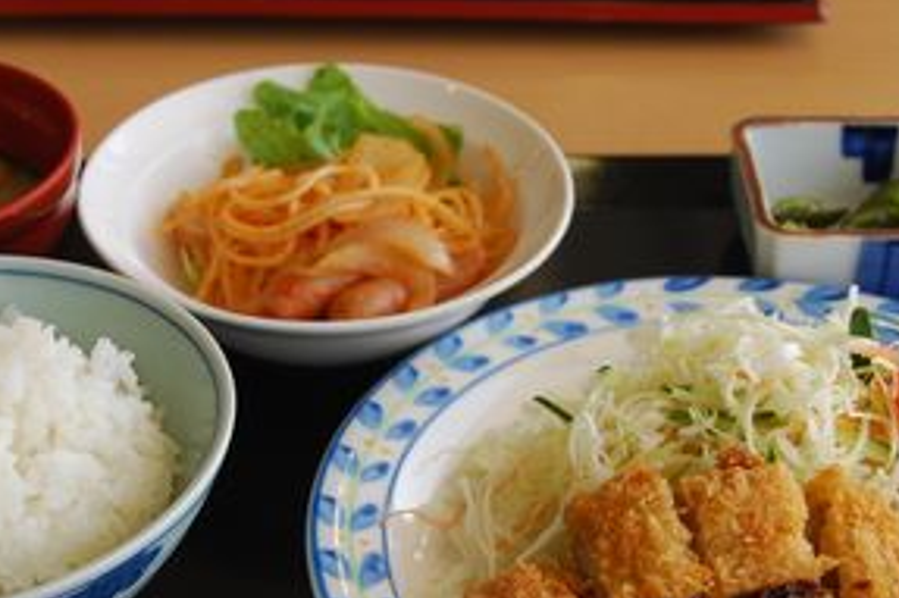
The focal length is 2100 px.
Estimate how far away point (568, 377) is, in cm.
62.6
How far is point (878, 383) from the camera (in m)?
0.59
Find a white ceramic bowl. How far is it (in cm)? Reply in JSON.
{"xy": [211, 139], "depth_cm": 70.9}
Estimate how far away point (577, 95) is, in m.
0.79
